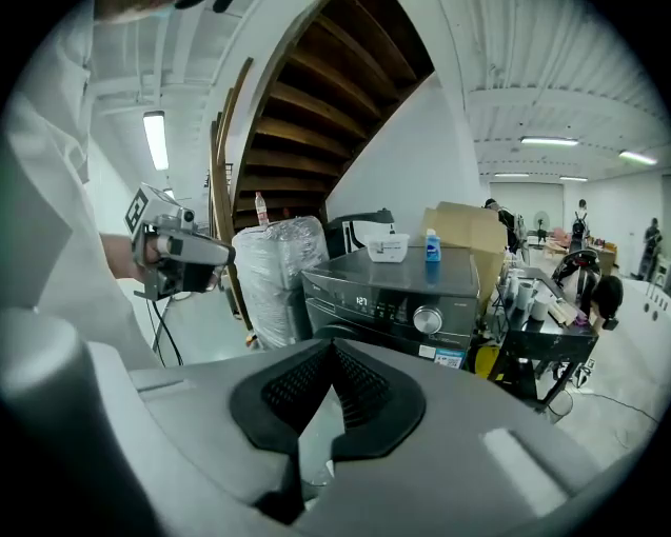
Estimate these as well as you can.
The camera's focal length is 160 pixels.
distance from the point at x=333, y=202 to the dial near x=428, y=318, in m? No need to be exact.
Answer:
2.1
